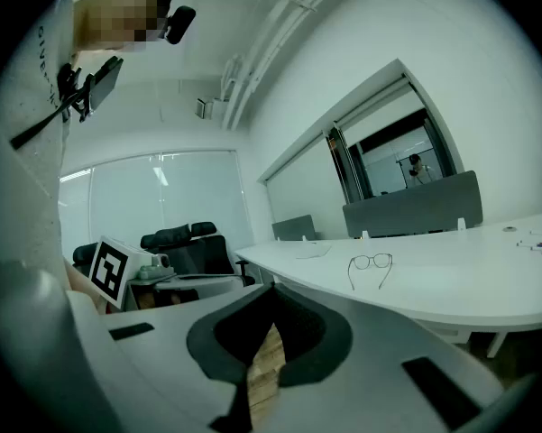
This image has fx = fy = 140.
Give the depth of point (319, 241) relative to the camera. Report lengths in feet.

It's about 3.8 ft away.

Which is further off, point (323, 212) or point (213, 150)?

Point (213, 150) is the farther one.

How far back is point (283, 139) relative to point (167, 280), as seen by the camera in feet?

4.4 ft more distance.

Give me the depth of point (285, 115). Report lengths in feet.

Estimated at 4.5 ft.

Looking at this photo, what's the depth of point (291, 179) in feet?

Its depth is about 5.6 ft.

Give an estimate of the distance between point (167, 280) and point (323, 212). Report lengths in feet.

Best guess: 4.6 ft.

Roughly how far is point (213, 150) from point (283, 139) in the actual scene in feet?

It comes to 4.0 ft.

